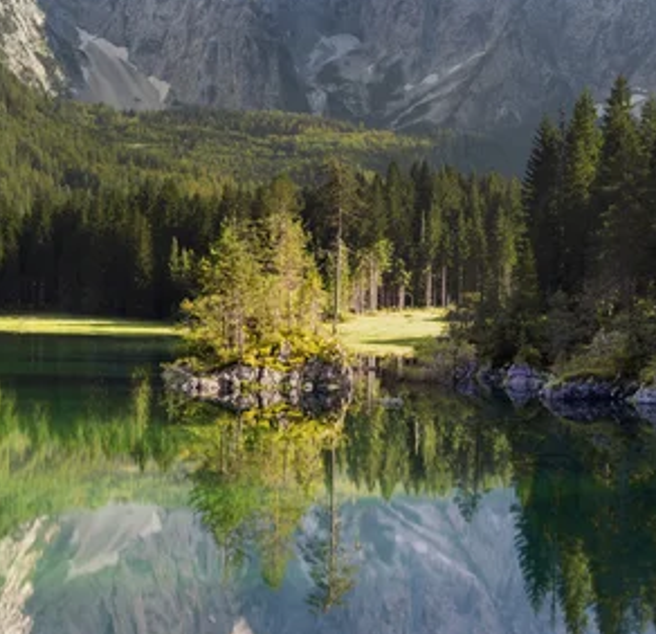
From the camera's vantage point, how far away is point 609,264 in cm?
7872

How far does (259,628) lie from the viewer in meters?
23.6

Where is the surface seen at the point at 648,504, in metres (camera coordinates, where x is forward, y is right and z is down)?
(37.23, 10.21, 6.04)

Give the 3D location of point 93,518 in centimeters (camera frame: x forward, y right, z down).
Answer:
(3410, -713, 611)

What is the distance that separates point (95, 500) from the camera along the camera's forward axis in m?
36.9

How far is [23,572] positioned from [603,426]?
37.8 m

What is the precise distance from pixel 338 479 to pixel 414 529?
7375 mm

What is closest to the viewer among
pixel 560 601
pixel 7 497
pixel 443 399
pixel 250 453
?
pixel 560 601

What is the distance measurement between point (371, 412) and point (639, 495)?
2465 cm

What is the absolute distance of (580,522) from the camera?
34.6 meters

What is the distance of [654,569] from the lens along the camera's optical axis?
29.0m

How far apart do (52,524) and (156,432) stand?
19.3 meters

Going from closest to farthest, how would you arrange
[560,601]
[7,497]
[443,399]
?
[560,601]
[7,497]
[443,399]

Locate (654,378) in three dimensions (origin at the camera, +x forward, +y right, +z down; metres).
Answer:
(68.58, 19.06, 3.70)

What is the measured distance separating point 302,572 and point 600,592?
7.15 m

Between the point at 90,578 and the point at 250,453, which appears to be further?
the point at 250,453

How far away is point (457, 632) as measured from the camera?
24.0 m

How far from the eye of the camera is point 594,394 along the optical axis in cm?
7131

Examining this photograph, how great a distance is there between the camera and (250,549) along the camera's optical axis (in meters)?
30.5

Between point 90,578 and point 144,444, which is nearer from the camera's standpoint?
point 90,578

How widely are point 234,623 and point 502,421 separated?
122ft

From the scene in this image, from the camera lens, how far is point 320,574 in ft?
92.5
